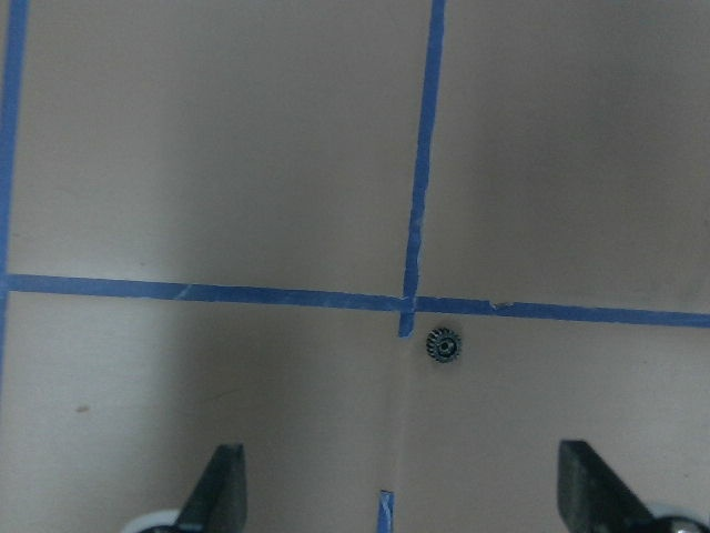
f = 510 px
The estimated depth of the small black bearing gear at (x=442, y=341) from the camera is 0.335 m.
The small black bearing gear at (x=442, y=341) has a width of 0.023 m.
